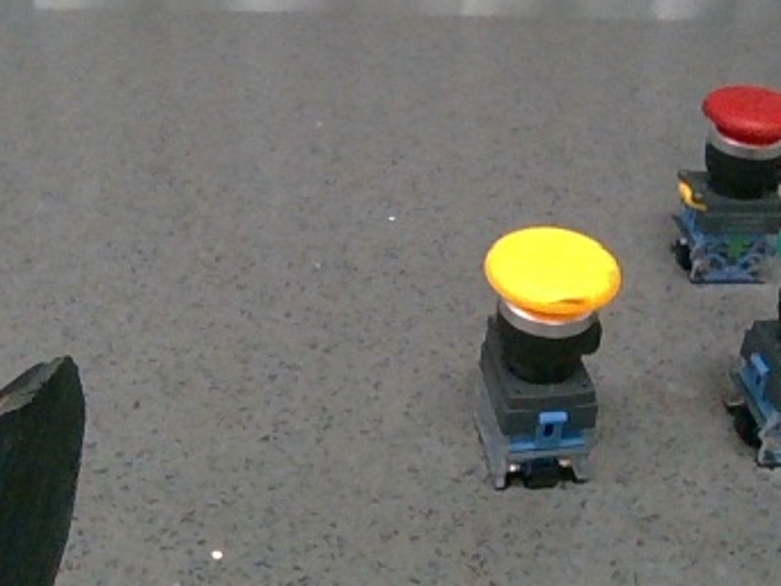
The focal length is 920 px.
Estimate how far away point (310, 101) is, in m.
0.539
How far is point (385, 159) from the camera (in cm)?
47.4
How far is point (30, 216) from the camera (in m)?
0.422
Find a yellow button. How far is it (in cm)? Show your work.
Location: (548, 271)
Opposite edges: (487, 262), (620, 284)
Span in pixels = sqrt((620 - 487)^2 + (284 - 262)^2) = 135 px
True span ≈ 3.7 cm
Distance = focal length * true span / span in pixels = 920 * 3.7 / 135 = 25.2 cm
